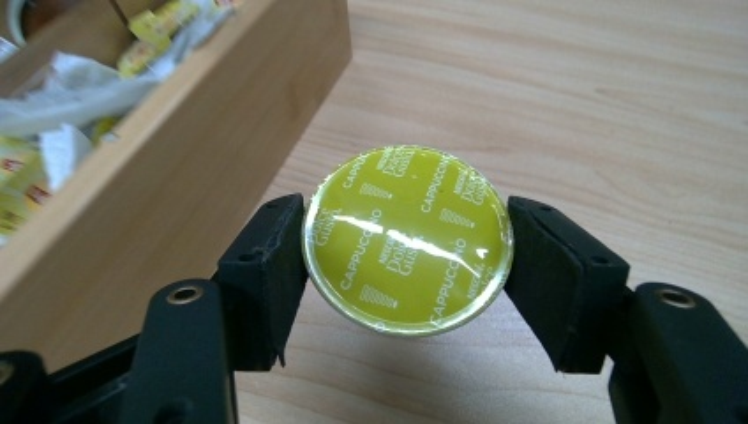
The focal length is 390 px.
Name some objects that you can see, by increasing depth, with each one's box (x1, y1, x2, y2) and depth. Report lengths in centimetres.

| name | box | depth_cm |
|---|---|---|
| wooden box | [0, 0, 351, 369] | 12.9 |
| yellow packet | [90, 117, 120, 147] | 13.2 |
| yellow packet | [116, 41, 164, 78] | 17.0 |

